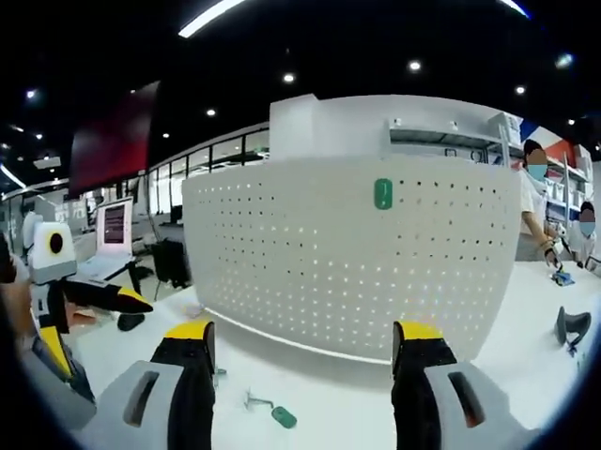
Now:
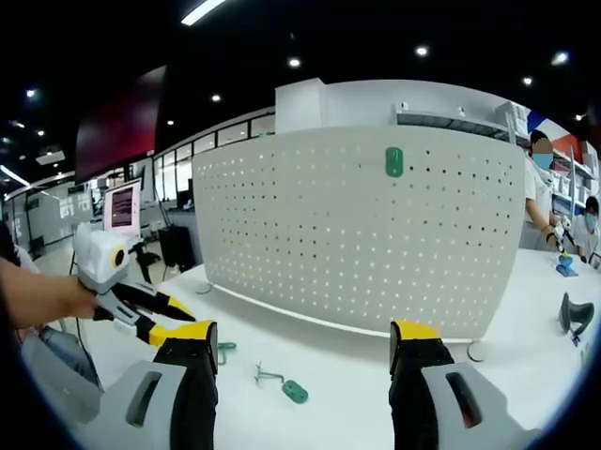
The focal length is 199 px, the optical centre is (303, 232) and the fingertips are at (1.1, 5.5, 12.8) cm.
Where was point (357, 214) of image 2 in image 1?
[345, 246]
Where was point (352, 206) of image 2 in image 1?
[340, 239]
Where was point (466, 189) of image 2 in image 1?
[456, 220]
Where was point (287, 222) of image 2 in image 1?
[276, 252]
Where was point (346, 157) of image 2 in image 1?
[336, 189]
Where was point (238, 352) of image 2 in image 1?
[229, 377]
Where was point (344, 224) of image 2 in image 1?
[332, 256]
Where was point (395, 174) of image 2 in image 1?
[385, 207]
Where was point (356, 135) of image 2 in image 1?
[345, 166]
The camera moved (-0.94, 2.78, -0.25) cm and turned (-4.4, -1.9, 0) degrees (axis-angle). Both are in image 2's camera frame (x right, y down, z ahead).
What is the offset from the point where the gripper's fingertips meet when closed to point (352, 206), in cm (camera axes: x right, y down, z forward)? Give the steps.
In image 1: (340, 239)
Lens distortion: small
Corrected for the turn = (340, 239) rotated by (4.4, 1.9, 0) degrees = (347, 224)
Parallax in y = 224 - 206 = 18 px
Pixels from centre = 224 - 232 = -8 px
Depth = (focal length * move down - pixels from centre * move ahead) / parallax = (199 * 2.78 - (-8) * (-0.25)) / 18 = (553.22 - 2) / 18 = 551.22 / 18 = 30.6 cm
Right of the camera ~ 7.7 cm
Down from the camera ~ -4.0 cm
Offset = (right, down, depth) - fingertips = (7.7, -4.0, 30.6) - (1.1, 5.5, 12.8) = (6.6, -9.5, 17.8) cm
Between the fingers? no
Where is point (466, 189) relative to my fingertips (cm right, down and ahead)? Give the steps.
In image 1: (456, 220)
Lens distortion: too large to triangulate
Estimated depth ~ 21.2 cm
Right of the camera ~ 23.6 cm
Down from the camera ~ -6.1 cm
Offset = (right, down, depth) - fingertips = (23.6, -6.1, 21.2) - (1.1, 5.5, 12.8) = (22.5, -11.6, 8.4) cm
Between the fingers? no
